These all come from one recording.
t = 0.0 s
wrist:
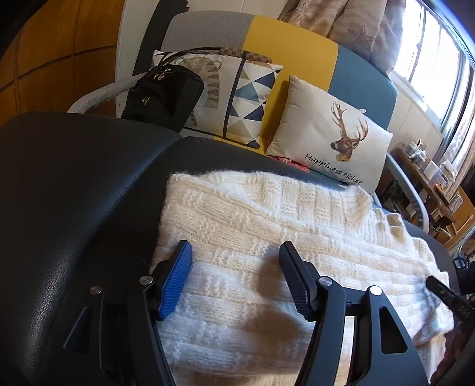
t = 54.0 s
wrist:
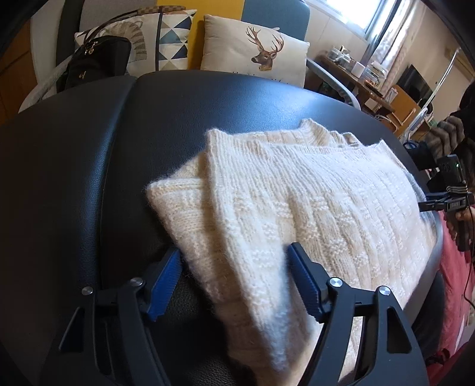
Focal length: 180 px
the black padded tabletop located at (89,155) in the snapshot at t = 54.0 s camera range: 14.8 cm
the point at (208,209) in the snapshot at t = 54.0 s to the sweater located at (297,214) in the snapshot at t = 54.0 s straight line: 6.1 cm
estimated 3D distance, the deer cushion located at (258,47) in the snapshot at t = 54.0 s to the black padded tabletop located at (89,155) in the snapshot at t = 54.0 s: 72.1 cm
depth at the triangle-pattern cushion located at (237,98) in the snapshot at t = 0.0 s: 52.5 cm
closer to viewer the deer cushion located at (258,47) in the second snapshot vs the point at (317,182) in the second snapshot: the point at (317,182) in the second snapshot
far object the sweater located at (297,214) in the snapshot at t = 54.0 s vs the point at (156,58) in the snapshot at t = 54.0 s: the point at (156,58) in the snapshot at t = 54.0 s
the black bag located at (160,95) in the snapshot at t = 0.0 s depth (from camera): 47.0 cm
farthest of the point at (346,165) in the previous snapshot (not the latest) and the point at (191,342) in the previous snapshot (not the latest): the point at (346,165) in the previous snapshot (not the latest)
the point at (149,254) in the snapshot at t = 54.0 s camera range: 12.0 cm
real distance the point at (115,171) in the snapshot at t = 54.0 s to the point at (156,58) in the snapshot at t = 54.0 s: 59.7 cm
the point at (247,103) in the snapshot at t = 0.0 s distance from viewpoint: 53.4 cm
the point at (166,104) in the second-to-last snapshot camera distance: 46.5 cm
